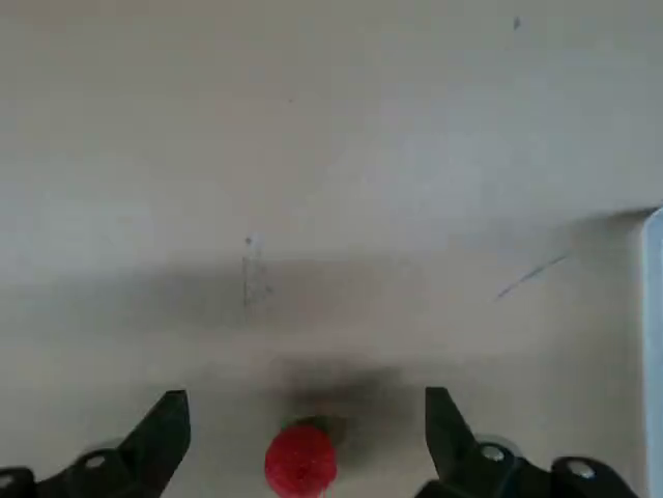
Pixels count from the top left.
Give the 3D distance separating the surface at (48, 444) and the strawberry at pixel (300, 457). (Unit: centimeters) Return JSON. -> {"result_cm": 12.7}
Hey, which is nearer the camera, the strawberry at pixel (300, 457) or the surface at (160, 413)? Return JSON. -> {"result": "surface at (160, 413)"}
please estimate depth for the surface at (280, 469)
(Unit: centimeters) Return JSON. -> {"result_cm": 16.6}
Camera distance of the surface at (48, 444)? (Unit: centimeters) Return JSON. -> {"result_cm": 19.2}
For this image, determine the depth of the surface at (323, 287). (Unit: centimeters) Return JSON. -> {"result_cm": 18.3}
depth of the surface at (613, 90)
(Unit: centimeters) Return JSON. -> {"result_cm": 17.4}
